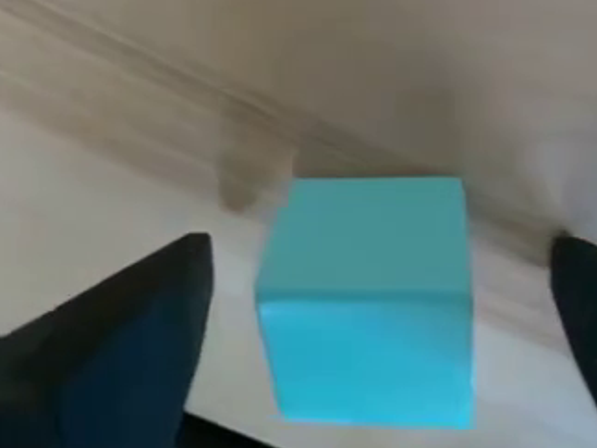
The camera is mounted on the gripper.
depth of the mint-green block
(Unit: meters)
0.081m

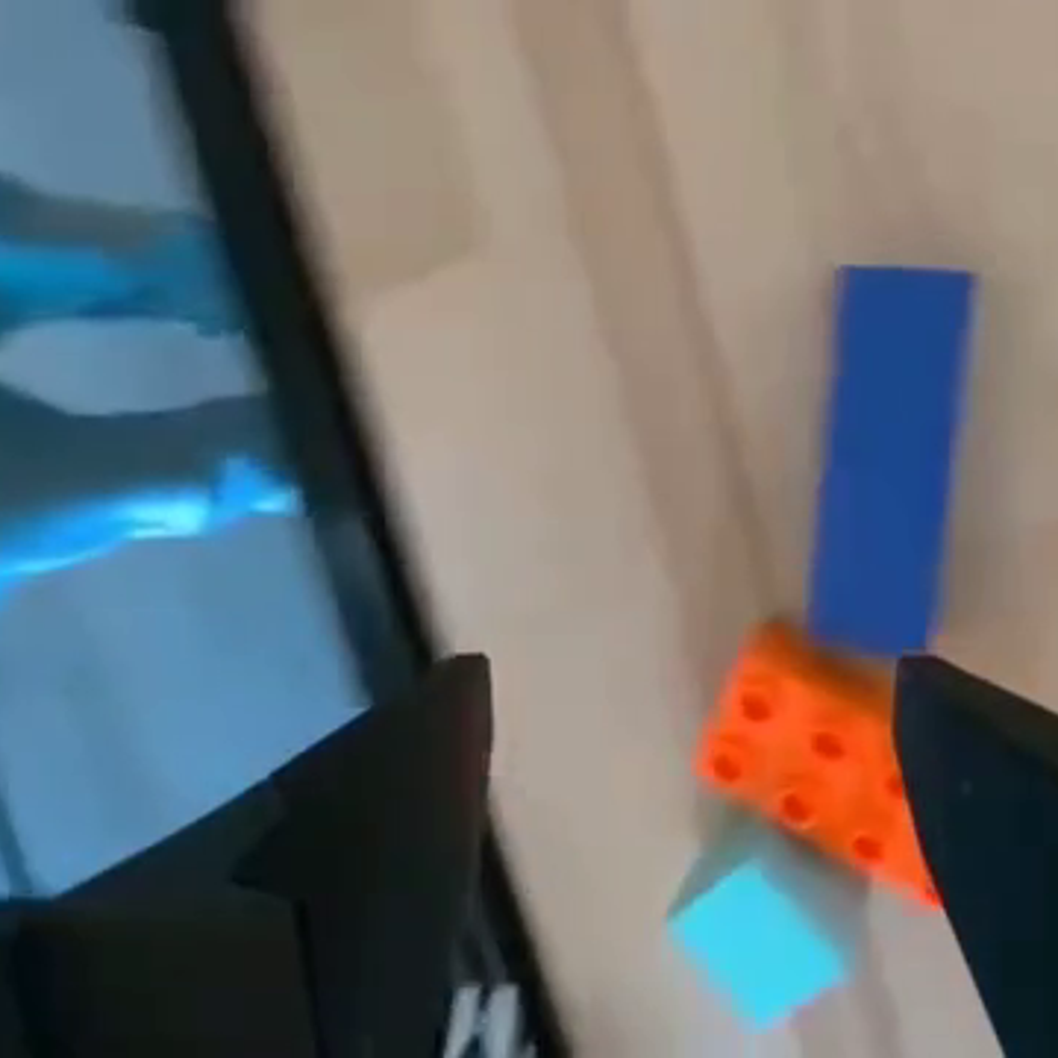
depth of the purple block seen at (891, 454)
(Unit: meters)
0.176m

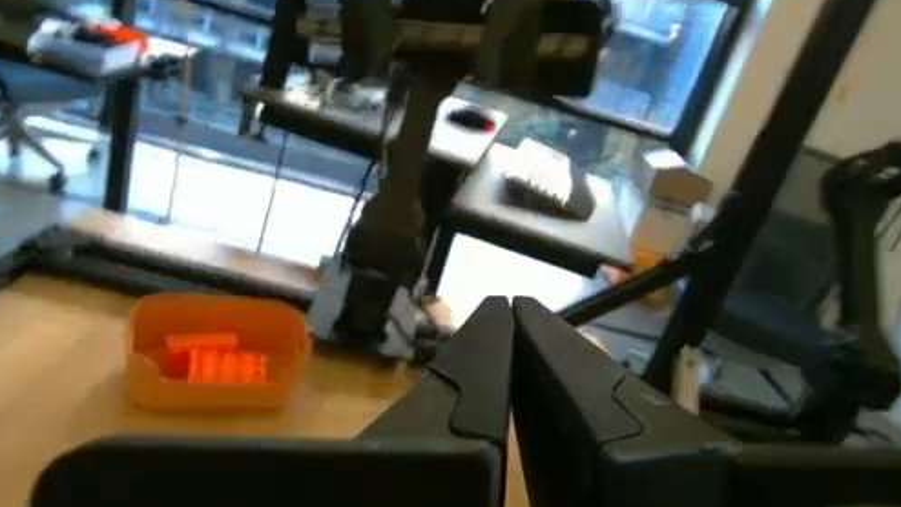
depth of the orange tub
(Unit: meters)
0.516m

